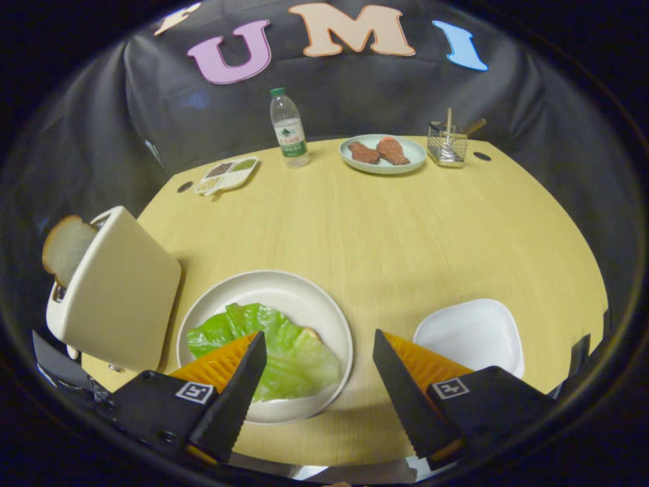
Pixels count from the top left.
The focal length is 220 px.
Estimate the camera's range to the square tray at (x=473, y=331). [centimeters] 20.1 cm
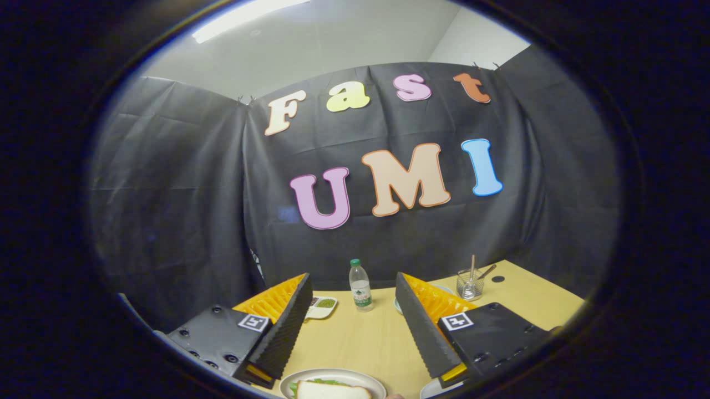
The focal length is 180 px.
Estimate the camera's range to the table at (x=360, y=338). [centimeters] 39.5 cm
